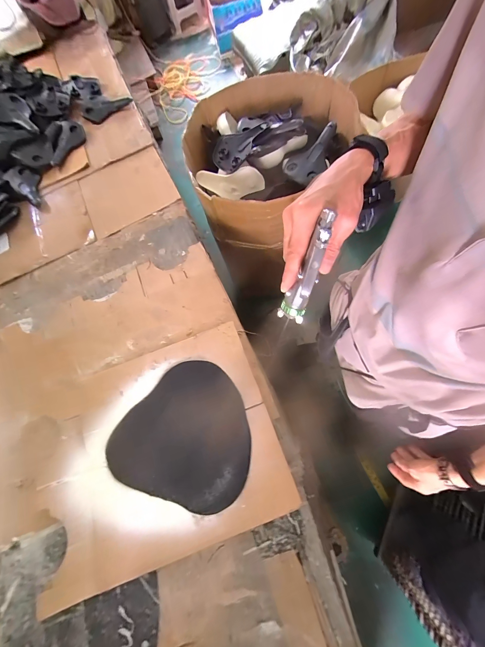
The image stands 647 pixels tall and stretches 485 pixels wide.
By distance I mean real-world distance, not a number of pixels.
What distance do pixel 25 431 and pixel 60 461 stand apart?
0.541 ft

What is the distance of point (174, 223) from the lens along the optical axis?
3.109 ft

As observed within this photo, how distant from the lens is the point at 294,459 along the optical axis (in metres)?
0.653

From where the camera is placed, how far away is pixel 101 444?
0.680 meters

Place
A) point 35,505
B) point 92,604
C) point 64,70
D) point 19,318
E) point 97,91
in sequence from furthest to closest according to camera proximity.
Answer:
1. point 64,70
2. point 97,91
3. point 19,318
4. point 35,505
5. point 92,604

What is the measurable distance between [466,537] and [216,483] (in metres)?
0.709

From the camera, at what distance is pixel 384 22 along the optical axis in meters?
1.620

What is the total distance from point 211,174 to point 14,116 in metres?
1.023

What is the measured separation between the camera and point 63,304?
870 mm

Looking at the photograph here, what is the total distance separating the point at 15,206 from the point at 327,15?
84.29 inches

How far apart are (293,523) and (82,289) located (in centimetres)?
93.6

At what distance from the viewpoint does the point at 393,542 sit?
99.9 centimetres

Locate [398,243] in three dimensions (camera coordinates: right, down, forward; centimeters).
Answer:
(20.8, -10.7, 34.4)

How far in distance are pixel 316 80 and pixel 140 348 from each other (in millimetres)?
1261

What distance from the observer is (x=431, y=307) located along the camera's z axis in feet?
0.953

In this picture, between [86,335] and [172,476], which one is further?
[86,335]

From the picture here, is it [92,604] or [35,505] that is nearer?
[92,604]

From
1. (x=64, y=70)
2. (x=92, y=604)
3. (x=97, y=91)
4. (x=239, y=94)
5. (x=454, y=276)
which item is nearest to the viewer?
(x=454, y=276)

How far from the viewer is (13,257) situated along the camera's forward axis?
1028 millimetres

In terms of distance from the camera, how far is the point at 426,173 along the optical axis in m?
0.275

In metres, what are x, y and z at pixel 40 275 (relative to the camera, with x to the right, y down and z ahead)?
(-0.772, -0.185, 0.968)

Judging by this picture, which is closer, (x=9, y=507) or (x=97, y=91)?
(x=9, y=507)

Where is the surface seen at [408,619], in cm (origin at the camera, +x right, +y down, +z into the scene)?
(70.3, 125.6, 111.6)
